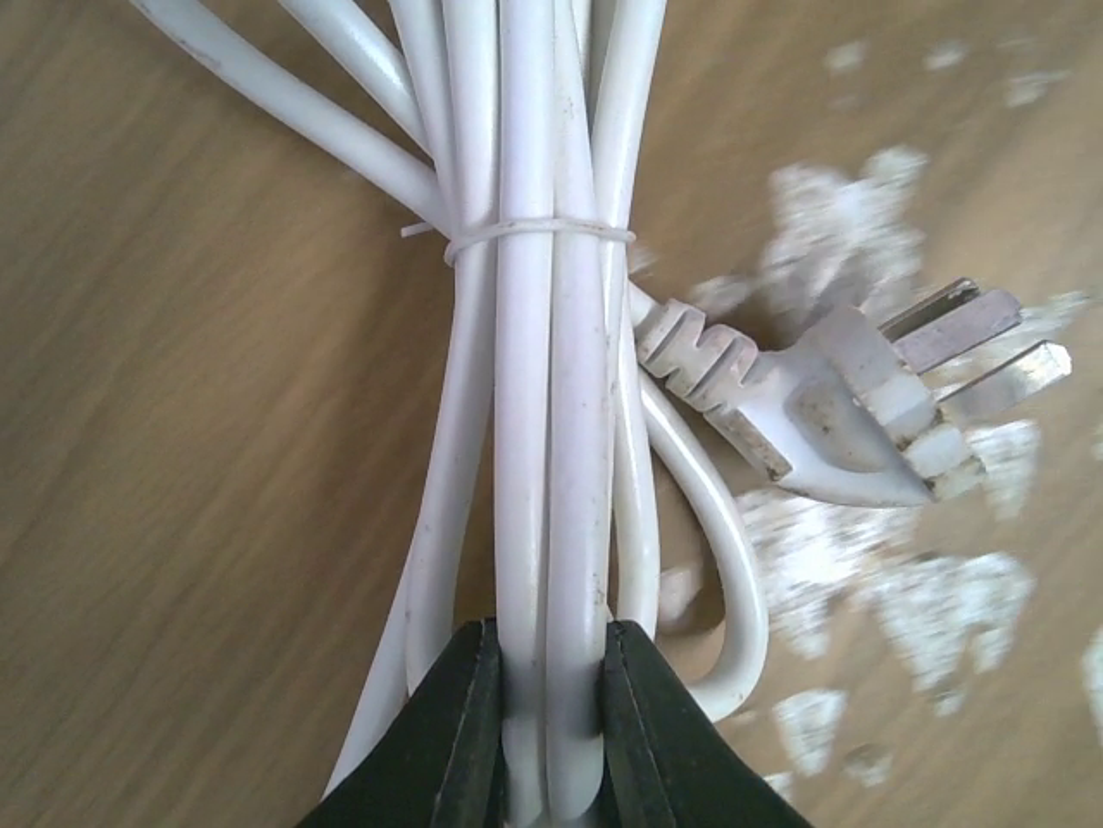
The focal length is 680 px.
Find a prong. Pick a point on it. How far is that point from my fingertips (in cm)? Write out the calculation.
Where the fingertips would meet: at (554, 663), depth ≈ 9.5 cm
Prong: at (959, 328), depth ≈ 9.9 cm
Ahead = object depth − fingertip depth = 9.9 − 9.5 = 0.4 cm
Right of the fingertips ≈ 6.0 cm
Down from the fingertips ≈ -4.8 cm
Straight-line distance = √(ahead² + right² + down²) = √(0.4² + 6.0² + (-4.8)²) = 7.7 cm
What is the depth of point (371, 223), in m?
0.120
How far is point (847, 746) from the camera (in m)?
0.131
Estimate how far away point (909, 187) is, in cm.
12.2
